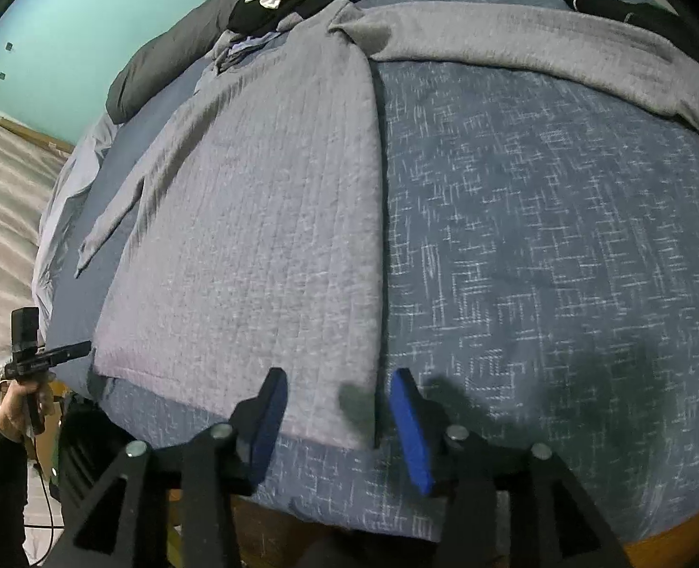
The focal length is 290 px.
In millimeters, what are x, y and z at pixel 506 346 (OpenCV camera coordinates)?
(74, 28, 121)

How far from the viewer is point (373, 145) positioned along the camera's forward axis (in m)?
0.189

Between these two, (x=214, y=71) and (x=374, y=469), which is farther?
(x=214, y=71)

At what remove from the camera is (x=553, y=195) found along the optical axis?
0.416 ft

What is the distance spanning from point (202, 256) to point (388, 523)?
9.80 inches

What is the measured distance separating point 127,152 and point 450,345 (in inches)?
33.19

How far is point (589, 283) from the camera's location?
0.109 meters

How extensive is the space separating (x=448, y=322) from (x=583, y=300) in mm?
72

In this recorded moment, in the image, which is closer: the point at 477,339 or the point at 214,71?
the point at 477,339

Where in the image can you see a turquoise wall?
[77, 36]

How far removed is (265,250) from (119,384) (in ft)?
0.946

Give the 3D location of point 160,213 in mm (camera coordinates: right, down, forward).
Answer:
(-253, -99, 327)

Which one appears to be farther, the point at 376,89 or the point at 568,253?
the point at 376,89

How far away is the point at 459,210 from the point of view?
0.151 metres

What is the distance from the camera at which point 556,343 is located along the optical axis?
0.110 m

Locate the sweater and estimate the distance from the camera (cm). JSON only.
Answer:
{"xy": [254, 241], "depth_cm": 21.1}

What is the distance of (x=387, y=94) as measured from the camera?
20.1 centimetres

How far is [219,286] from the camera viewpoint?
0.705ft

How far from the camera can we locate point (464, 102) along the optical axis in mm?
167
